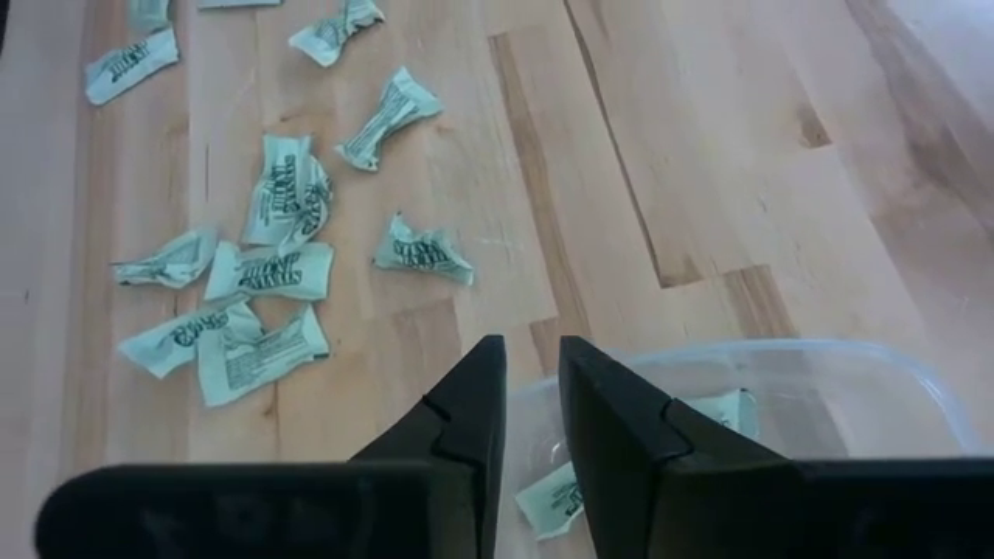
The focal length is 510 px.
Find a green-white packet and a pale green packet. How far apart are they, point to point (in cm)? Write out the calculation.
Green-white packet: at (409, 103), depth ≈ 25.1 cm
Pale green packet: at (160, 348), depth ≈ 22.3 cm
Difference across the image ≈ 15.9 cm
Depth difference = 25.1 - 22.3 = 2.8 cm
Total distance = √(difference across the image² + depth difference²) = √(15.9² + 2.8²) = 16.1 cm
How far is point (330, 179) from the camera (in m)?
0.26
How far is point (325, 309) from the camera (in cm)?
23.5
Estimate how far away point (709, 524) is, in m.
0.05
